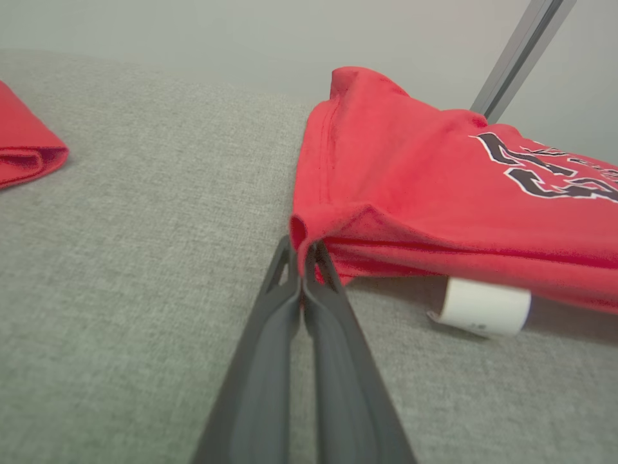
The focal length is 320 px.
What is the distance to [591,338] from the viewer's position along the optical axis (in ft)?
0.418

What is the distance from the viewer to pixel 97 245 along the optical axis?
0.119m

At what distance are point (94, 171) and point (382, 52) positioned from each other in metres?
0.476

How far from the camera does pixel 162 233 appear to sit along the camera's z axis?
0.128m

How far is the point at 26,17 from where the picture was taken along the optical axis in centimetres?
51.4

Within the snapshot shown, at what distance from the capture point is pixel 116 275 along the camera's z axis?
11.2 cm

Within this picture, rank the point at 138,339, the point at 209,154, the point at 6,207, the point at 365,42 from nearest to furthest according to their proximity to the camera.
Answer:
the point at 138,339
the point at 6,207
the point at 209,154
the point at 365,42

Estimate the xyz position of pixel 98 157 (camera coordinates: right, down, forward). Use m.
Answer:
(-0.106, -0.037, 0.154)

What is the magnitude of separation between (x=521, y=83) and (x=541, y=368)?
0.558 m

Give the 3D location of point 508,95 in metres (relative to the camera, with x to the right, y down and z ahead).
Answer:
(0.340, -0.232, 0.519)

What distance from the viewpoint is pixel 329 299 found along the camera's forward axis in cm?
7.6

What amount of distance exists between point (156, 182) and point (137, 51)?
21.08 inches

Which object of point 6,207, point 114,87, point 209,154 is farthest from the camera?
point 114,87

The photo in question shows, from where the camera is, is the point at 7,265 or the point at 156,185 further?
the point at 156,185

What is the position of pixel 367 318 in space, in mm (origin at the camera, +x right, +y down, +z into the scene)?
(22, 32, 117)

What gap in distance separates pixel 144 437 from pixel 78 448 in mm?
16

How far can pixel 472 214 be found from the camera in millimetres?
126

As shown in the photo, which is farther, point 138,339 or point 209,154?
point 209,154

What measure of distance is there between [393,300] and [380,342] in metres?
0.019

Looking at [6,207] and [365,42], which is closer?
[6,207]

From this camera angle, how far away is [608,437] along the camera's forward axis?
10.1 cm

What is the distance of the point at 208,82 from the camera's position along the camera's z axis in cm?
24.7

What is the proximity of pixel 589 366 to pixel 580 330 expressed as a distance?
0.016m
